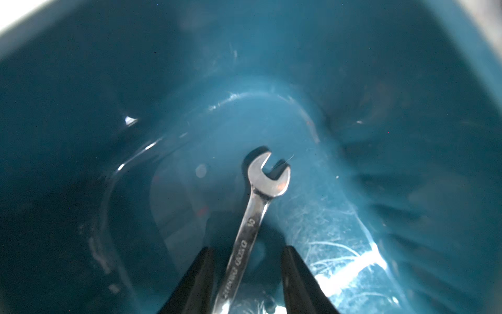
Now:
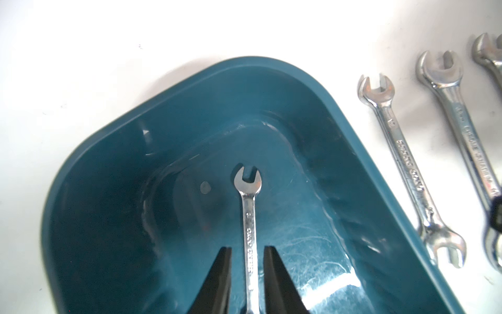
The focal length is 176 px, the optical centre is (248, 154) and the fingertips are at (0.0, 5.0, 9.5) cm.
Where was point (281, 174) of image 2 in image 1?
[301, 168]
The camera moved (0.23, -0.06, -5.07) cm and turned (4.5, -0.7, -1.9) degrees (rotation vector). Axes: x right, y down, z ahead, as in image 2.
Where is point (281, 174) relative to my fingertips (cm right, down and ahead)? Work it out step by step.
In image 1: (301, 168)
Lens distortion: small
With the camera's turn undone = (301, 168) rotated by (-4.5, 0.7, 1.9) degrees = (303, 184)
Disparity in x = 303 − 281 = 22 px
Pixels from centre = 303 − 248 = 55 px
Depth = (focal length × move right − pixels from centre × move ahead) ÷ disparity = (176 × 0.23 − 55 × (-5.07)) ÷ 22 = (40.48 − (-278.85)) ÷ 22 = 319.33 ÷ 22 = 14.5 cm
Right of the camera = (x − centre x) × depth ÷ focal length = (281 − 248) × 14.5 ÷ 176 = 2.7 cm
Down from the camera = (y − centre y) × depth ÷ focal length = (174 − 154) × 14.5 ÷ 176 = 1.6 cm
From the fingertips = (right, down, depth) − fingertips = (2.7, 1.6, 14.5) − (0.0, 5.0, 9.5) = (2.7, -3.4, 5.0) cm
If I closed now, would that point be between the fingertips? no
